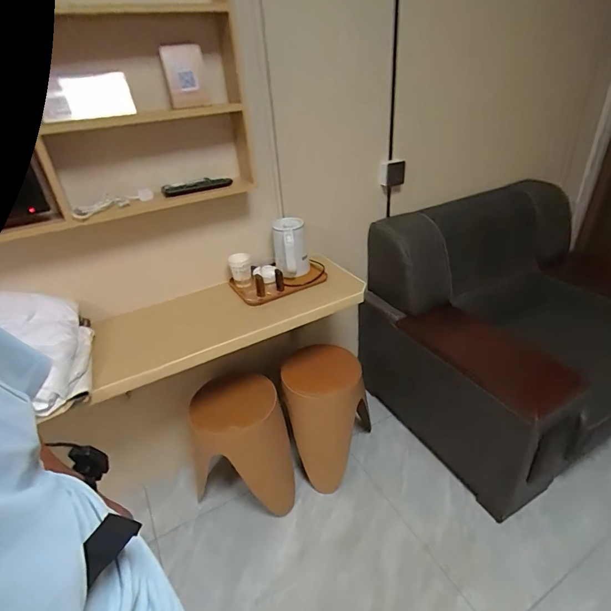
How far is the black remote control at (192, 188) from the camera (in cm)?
114.9
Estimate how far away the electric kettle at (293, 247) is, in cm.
133.1
